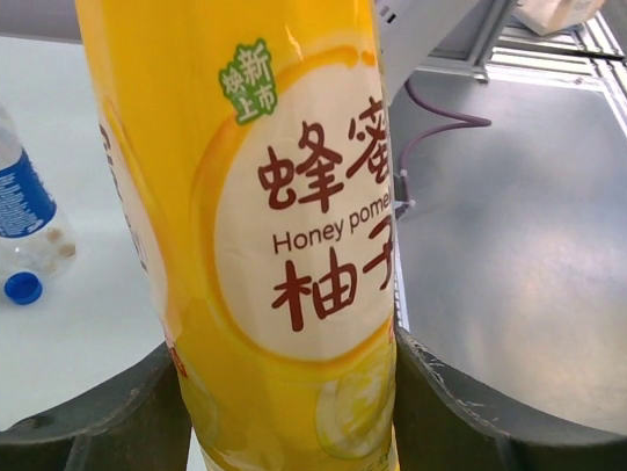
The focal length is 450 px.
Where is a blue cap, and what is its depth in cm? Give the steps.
Pixel: (23, 289)
Endpoints: (12, 299), (35, 276)
Span in pixels = √((35 − 12)² + (299 − 276)²) = 33 px
Actual span ≈ 2.9 cm
Distance from the camera = focal length × actual span ÷ span in pixels = 450 × 2.9 ÷ 33 = 39.5 cm
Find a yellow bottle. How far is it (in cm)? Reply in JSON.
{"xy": [242, 109], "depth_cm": 7.6}
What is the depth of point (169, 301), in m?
0.099
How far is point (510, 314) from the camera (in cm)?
48.8
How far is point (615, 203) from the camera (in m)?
0.594
